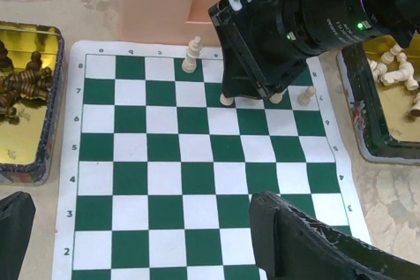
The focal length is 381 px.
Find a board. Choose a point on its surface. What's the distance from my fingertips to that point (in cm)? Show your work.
Where the fingertips would meet: pixel (145, 200), depth: about 14.8 cm
Board: pixel (176, 186), depth: about 40.9 cm
Ahead = object depth - fingertip depth = 40.9 - 14.8 = 26.1 cm
Right of the fingertips: about 1.8 cm
Down from the fingertips: about 2.9 cm
Straight-line distance = sqrt(ahead^2 + right^2 + down^2) = sqrt(26.1^2 + 1.8^2 + 2.9^2) = 26.3 cm
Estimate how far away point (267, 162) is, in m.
0.436
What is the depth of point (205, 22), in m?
0.472
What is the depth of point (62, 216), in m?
0.379
